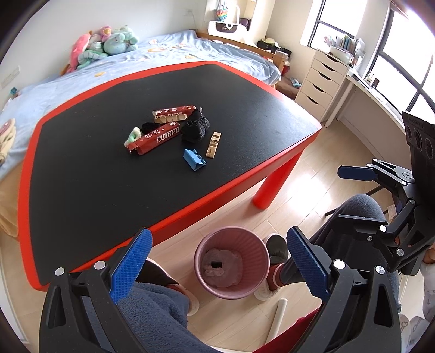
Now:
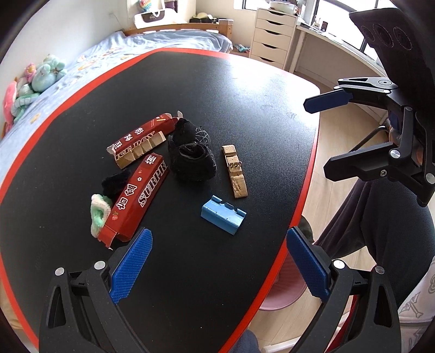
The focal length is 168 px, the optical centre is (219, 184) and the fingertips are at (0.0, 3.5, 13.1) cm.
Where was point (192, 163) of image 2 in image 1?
[189, 128]
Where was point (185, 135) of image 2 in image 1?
[194, 116]
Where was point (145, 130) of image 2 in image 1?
[177, 110]
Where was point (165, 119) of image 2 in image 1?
[190, 108]
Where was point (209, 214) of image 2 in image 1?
[186, 154]
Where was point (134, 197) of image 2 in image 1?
[155, 136]
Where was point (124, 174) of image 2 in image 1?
[156, 124]
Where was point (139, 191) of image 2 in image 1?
[159, 134]
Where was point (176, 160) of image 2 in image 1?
[183, 126]
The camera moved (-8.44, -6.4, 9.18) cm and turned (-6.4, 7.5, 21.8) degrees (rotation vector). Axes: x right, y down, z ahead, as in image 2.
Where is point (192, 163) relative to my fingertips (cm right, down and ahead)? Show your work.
In image 1: (189, 128)
Lens distortion: too large to triangulate
Estimated depth ≈ 12.6 cm
Right of the camera = (x − centre x) × depth / focal length = (192 − 219) × 12.6 / 168 = -2.0 cm
Down from the camera = (y − centre y) × depth / focal length = (163 − 184) × 12.6 / 168 = -1.6 cm
From the fingertips = (right, down, depth) − fingertips = (-2.0, -1.6, 12.6) − (0.0, 3.5, 13.1) = (-2.0, -5.1, -0.5) cm
Between the fingers? no
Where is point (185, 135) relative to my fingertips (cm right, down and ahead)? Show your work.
In image 1: (194, 116)
Lens distortion: too large to triangulate
Estimated depth ≈ 13.7 cm
Right of the camera ≈ -2.9 cm
Down from the camera ≈ -4.2 cm
From the fingertips = (right, down, depth) − fingertips = (-2.9, -4.2, 13.7) − (0.0, 3.5, 13.1) = (-2.9, -7.7, 0.6) cm
Between the fingers? no
